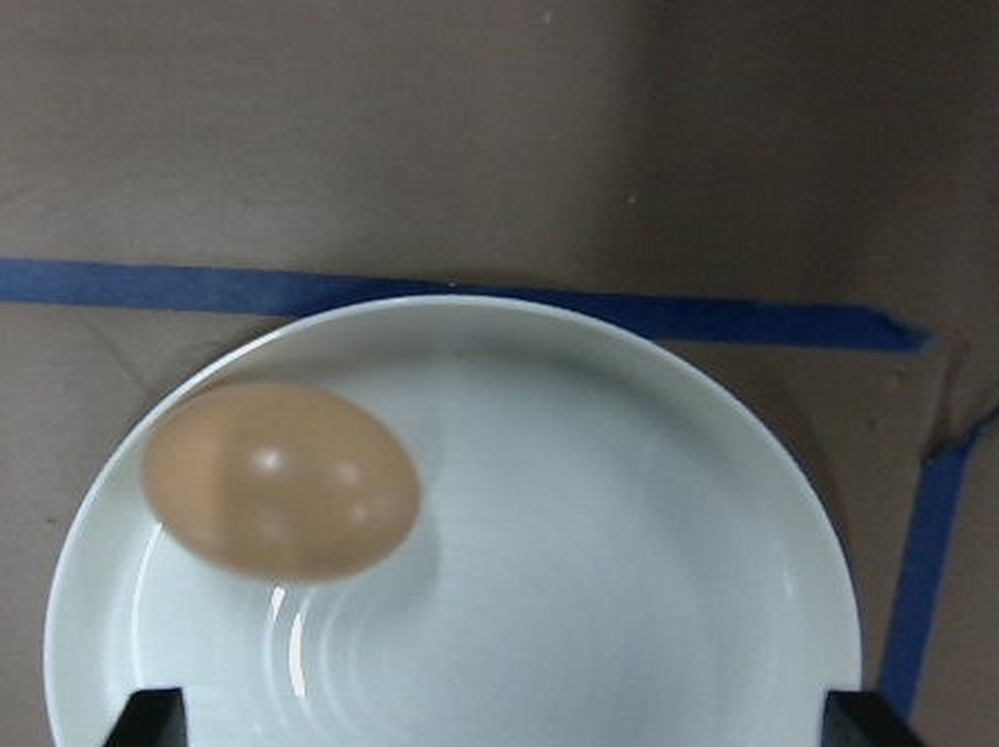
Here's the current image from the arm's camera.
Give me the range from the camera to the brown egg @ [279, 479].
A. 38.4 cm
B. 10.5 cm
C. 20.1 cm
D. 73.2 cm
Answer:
C
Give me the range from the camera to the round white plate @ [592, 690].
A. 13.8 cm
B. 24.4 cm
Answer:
B
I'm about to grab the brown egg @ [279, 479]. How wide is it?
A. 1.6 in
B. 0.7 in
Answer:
A
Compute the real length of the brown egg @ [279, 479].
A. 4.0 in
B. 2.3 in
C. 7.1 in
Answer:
B
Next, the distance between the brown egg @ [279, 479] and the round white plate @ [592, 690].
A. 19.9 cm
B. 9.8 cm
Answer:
B
